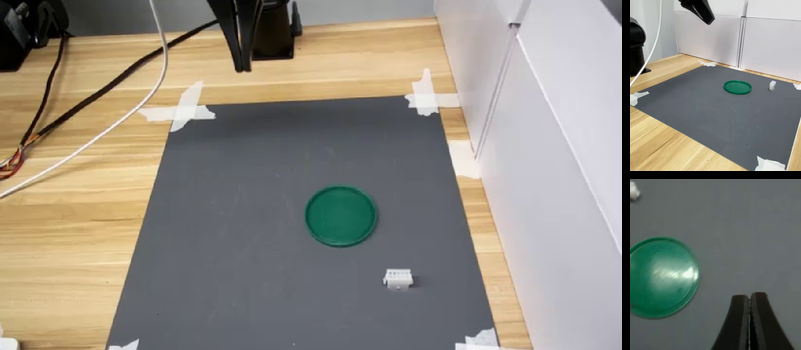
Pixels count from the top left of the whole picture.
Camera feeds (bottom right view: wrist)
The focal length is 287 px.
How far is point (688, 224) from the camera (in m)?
0.34
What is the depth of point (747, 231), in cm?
34.5
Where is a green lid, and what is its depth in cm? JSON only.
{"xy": [657, 277], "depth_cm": 32.2}
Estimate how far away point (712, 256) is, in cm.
33.4
